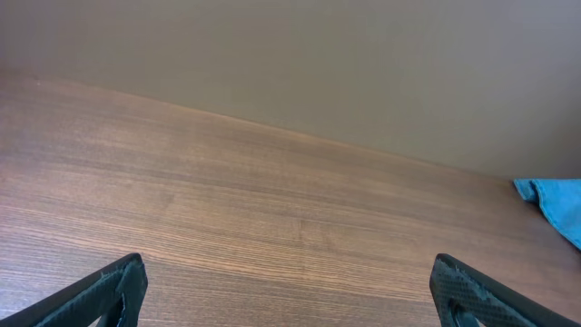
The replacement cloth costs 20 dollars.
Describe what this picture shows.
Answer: The picture shows a mostly bare brown wood-grain surface in front of a plain greyish wall, with a piece of blue fabric at the right edge and two dark gripper fingers at the bottom.
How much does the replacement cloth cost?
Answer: 20 dollars
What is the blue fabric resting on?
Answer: It is resting on the brown wood-grain surface.
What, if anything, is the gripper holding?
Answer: The gripper is not holding anything.
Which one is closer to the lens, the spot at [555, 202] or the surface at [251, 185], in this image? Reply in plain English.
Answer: I'd say the surface at [251, 185].
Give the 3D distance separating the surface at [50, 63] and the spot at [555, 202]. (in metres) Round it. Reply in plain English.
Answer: The distance is about 1.01 m.
